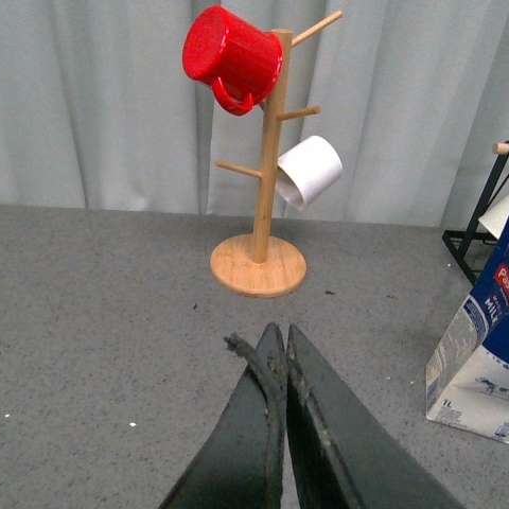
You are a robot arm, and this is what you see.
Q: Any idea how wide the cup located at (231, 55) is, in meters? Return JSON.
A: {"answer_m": 0.094}
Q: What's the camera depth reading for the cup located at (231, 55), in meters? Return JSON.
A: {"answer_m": 0.369}
